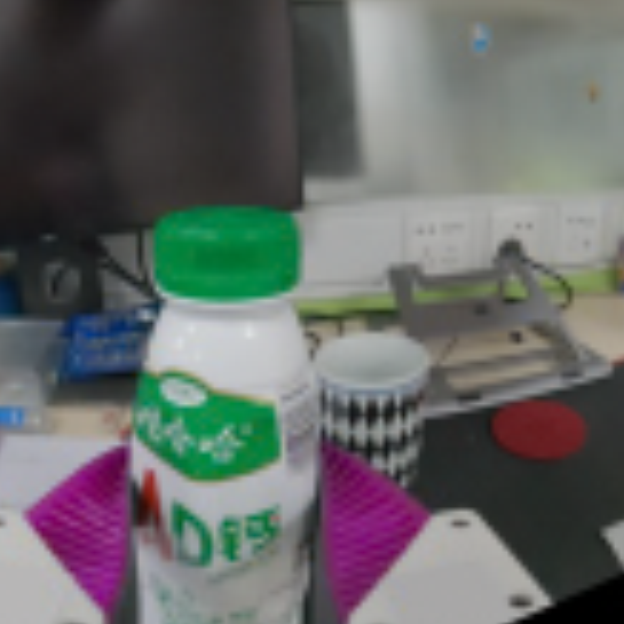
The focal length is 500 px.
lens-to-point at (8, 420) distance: 14.9 inches
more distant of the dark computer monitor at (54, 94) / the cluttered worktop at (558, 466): The dark computer monitor
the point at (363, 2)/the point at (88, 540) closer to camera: The point at (88, 540)
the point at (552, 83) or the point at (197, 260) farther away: The point at (552, 83)
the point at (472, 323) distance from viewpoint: 19.7 inches
